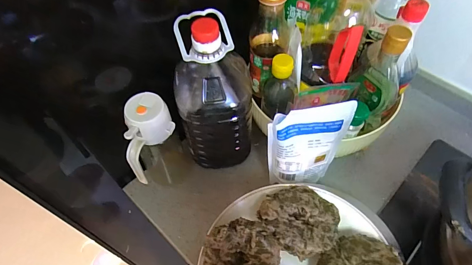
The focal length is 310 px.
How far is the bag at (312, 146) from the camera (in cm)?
47.1
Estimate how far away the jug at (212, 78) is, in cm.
49.3
